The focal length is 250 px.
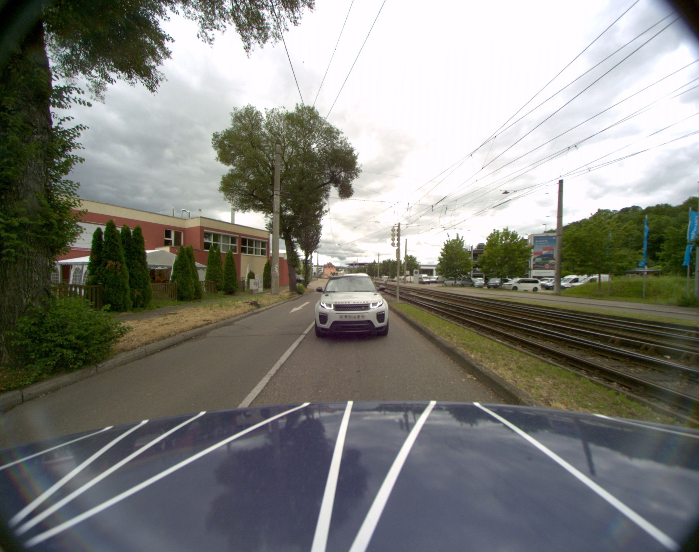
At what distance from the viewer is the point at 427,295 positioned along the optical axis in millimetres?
21876

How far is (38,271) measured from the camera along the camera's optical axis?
12.3 feet

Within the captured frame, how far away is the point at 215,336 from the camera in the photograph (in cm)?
737

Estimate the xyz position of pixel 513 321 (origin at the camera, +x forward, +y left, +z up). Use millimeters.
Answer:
(9410, -6226, -1639)

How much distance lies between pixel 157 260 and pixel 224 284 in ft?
13.2

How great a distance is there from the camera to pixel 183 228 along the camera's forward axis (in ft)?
79.0

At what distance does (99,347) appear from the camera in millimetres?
4161

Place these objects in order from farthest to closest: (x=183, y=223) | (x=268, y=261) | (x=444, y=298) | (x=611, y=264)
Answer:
(x=268, y=261) → (x=183, y=223) → (x=611, y=264) → (x=444, y=298)

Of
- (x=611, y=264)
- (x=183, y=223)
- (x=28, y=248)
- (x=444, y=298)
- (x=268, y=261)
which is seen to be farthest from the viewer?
(x=268, y=261)

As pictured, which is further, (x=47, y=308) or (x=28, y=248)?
(x=47, y=308)

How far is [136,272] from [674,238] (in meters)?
51.0

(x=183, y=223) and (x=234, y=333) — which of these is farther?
(x=183, y=223)

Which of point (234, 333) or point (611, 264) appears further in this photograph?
point (611, 264)

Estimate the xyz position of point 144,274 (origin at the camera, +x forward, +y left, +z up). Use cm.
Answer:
(1045, 876, 19)

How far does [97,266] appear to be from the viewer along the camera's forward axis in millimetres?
9246

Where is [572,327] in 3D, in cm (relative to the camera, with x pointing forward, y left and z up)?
(805, -726, -161)

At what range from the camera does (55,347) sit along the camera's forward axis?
3.76 m

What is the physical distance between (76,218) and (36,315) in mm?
1571

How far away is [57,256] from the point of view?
3865 millimetres

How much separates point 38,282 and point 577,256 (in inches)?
1207

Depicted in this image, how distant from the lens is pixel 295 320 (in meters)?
9.78

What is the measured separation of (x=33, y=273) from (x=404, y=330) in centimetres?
775

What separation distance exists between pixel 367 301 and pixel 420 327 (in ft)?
7.22
